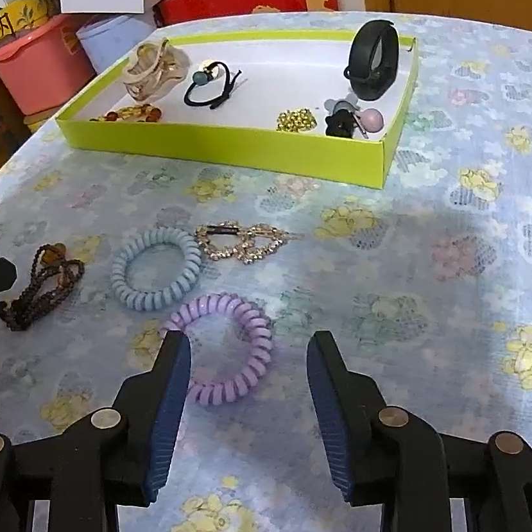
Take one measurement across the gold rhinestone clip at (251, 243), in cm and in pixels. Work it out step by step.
Physical size ~ 4.8 cm
Edge pixels: (196, 240), (282, 245)
Size in pixels = sqrt((282 - 196)**2 + (245 - 240)**2) = 86 px
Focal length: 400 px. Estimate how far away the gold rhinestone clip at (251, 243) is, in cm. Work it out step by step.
Distance = focal length * physical size / size in pixels = 400 * 4.8 / 86 = 22.3 cm
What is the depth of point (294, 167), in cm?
22.8
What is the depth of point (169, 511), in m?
0.128
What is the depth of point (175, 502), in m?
0.131
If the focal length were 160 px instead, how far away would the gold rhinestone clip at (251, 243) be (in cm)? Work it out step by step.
Distance = focal length * physical size / size in pixels = 160 * 4.8 / 86 = 8.9 cm
